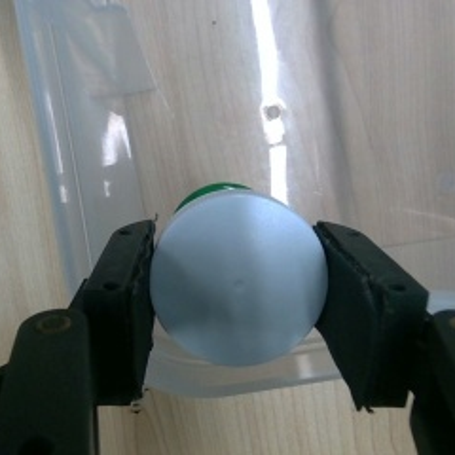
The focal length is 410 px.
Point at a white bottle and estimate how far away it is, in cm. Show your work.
Position in the image: (237, 285)
Opposite edges: (159, 240), (317, 319)
Apparent size = √((317 − 159)² + (319 − 240)²) = 177 px
Physical size ≈ 3.9 cm
Distance from the camera = focal length × physical size / apparent size = 410 × 3.9 / 177 = 9.0 cm
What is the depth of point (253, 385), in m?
0.204
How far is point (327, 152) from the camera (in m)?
0.196
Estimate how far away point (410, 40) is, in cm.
18.9
